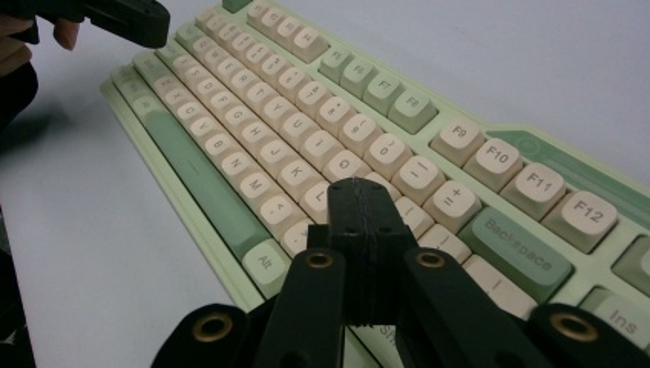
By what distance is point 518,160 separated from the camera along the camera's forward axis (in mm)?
137

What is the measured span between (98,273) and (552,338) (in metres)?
0.211

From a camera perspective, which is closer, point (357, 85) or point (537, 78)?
point (357, 85)

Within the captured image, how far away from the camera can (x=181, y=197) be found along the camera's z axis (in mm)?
174

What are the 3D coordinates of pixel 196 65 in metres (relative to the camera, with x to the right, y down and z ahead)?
(-0.088, -0.082, 0.229)

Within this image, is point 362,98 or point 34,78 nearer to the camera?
point 362,98

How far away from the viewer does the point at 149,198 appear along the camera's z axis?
8.17 inches

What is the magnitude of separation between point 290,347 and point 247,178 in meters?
0.126

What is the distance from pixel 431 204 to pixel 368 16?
20.0 centimetres

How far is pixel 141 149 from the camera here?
7.94 inches

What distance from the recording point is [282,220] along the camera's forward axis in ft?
0.491

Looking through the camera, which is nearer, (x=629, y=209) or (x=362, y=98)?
(x=629, y=209)

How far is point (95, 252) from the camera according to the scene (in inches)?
7.56

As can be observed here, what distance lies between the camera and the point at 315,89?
185 mm

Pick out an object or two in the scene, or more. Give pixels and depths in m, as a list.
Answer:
- keyboard (253,85): 0.204 m

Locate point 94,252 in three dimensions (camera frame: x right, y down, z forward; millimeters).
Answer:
(-134, 40, 192)

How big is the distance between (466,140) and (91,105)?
11.29 inches

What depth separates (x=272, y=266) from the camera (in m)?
0.140
